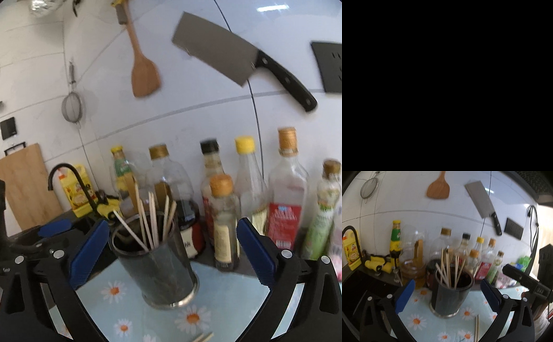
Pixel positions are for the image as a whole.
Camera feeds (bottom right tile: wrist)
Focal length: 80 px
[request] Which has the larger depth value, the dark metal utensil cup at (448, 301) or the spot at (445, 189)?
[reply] the spot at (445, 189)
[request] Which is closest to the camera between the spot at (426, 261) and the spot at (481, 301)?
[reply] the spot at (481, 301)
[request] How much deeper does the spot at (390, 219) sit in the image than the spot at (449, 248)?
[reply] about 4.3 centimeters
